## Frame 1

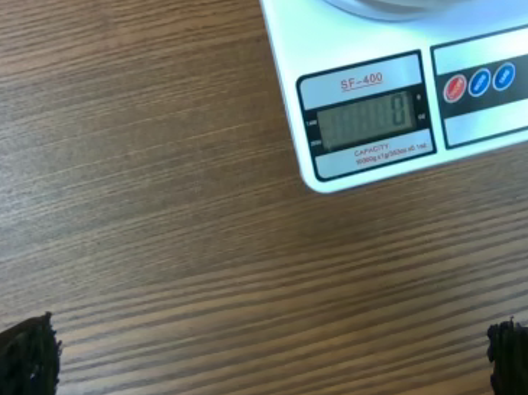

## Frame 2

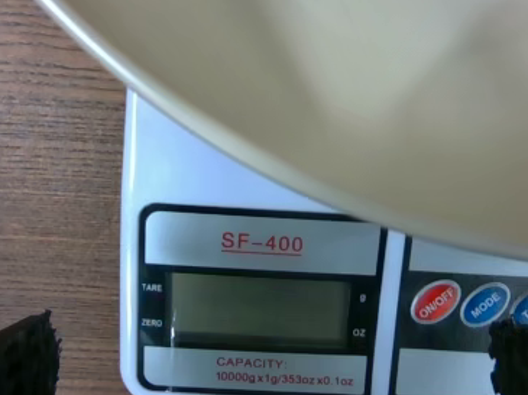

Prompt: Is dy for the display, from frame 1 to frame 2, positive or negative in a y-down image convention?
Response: positive

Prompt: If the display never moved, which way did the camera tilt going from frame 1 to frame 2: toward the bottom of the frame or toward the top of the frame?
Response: toward the top of the frame

